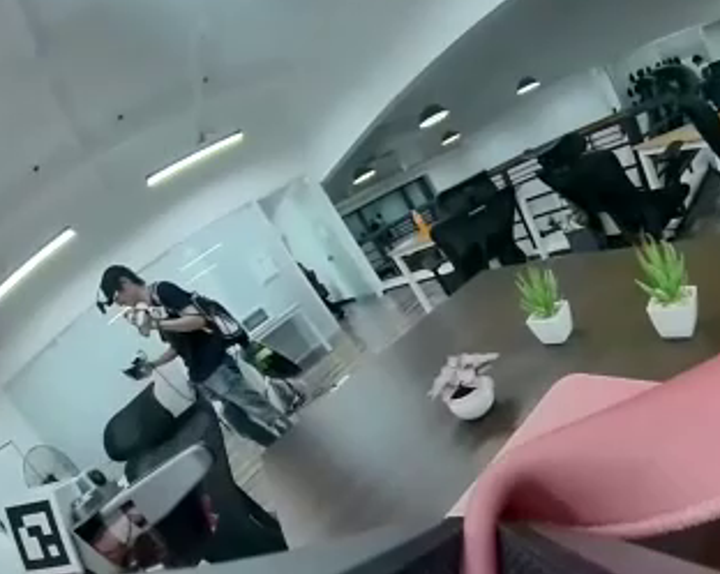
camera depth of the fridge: Not in this picture.
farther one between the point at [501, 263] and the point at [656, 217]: The point at [501, 263].
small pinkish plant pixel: [467, 381]
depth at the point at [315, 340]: 4.82 m.
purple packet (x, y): Can't see any purple packet.
